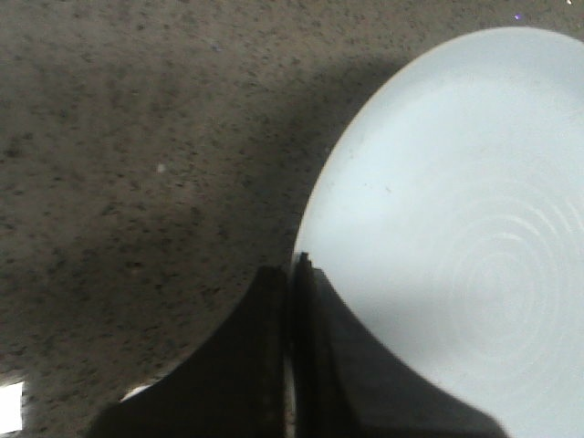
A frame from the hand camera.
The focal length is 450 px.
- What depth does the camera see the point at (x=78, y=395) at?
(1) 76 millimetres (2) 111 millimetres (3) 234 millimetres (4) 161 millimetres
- 4
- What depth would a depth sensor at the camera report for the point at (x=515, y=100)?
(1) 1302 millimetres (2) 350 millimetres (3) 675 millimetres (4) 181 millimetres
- 4
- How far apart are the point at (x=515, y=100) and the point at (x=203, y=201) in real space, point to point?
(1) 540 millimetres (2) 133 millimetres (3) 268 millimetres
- 2
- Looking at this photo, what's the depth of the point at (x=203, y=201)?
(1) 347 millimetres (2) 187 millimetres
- 2
